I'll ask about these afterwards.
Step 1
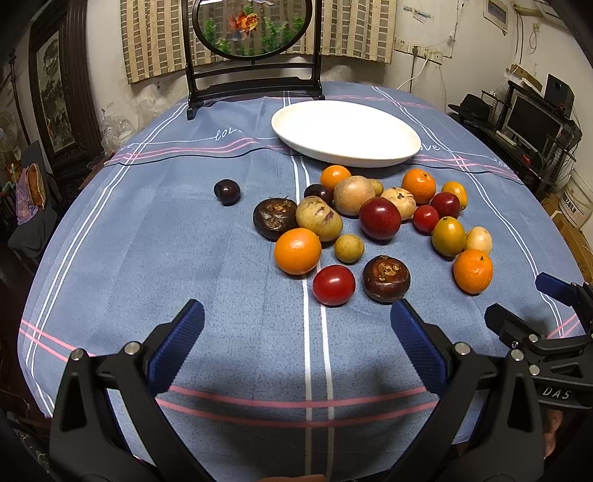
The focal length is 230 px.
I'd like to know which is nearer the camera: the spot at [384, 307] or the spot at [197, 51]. the spot at [384, 307]
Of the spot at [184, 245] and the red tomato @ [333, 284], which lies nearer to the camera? the red tomato @ [333, 284]
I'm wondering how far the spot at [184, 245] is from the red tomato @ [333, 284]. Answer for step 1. 149 millimeters
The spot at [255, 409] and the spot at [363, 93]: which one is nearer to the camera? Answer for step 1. the spot at [255, 409]
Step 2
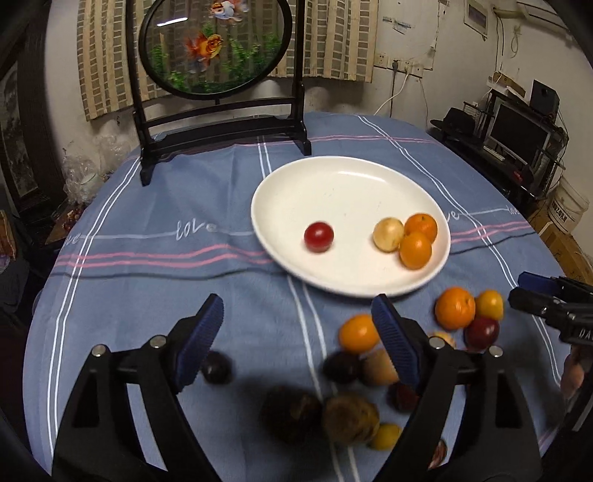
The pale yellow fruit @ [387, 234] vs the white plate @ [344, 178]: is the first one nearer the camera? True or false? true
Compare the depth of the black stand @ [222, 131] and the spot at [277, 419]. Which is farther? the black stand @ [222, 131]
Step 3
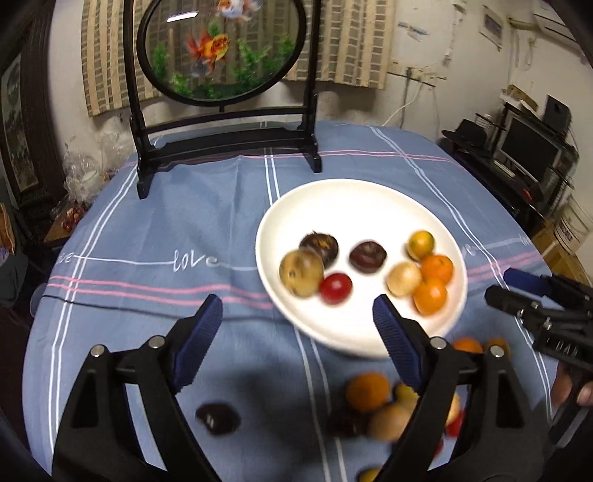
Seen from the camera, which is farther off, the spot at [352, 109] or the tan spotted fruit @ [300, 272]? the spot at [352, 109]
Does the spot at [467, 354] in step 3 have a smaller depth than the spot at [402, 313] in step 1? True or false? true
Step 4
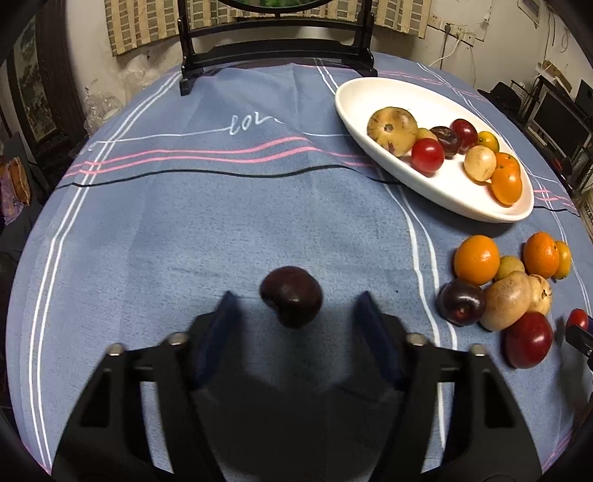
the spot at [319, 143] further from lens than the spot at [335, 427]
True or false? true
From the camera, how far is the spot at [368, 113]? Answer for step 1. 409 millimeters
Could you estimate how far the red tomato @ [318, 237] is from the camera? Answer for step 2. 235 millimeters
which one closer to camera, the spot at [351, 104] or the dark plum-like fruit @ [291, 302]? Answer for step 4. the dark plum-like fruit @ [291, 302]
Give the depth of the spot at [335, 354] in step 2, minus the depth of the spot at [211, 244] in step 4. 24 millimeters
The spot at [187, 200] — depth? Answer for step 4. 154 millimeters
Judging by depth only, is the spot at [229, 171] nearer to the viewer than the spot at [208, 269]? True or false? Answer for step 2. false
